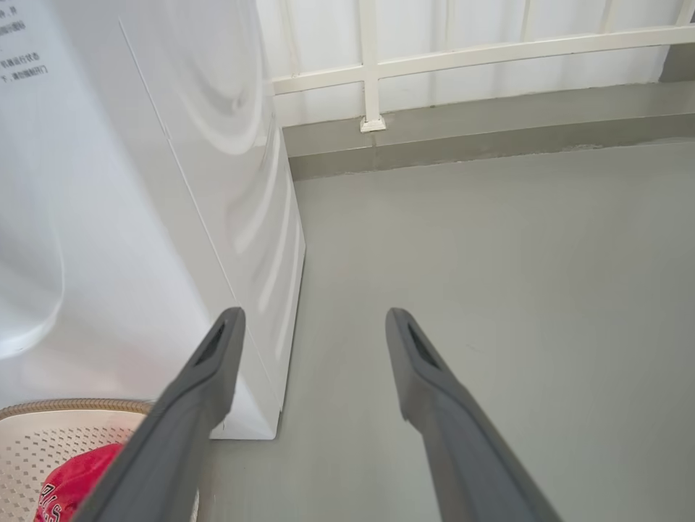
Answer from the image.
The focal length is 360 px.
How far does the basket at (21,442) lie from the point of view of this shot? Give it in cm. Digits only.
39.2
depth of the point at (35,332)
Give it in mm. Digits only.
313
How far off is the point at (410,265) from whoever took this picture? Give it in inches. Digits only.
27.1
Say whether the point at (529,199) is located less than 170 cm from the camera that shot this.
Yes.
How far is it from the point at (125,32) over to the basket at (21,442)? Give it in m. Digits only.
0.506
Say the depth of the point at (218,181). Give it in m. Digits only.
0.315
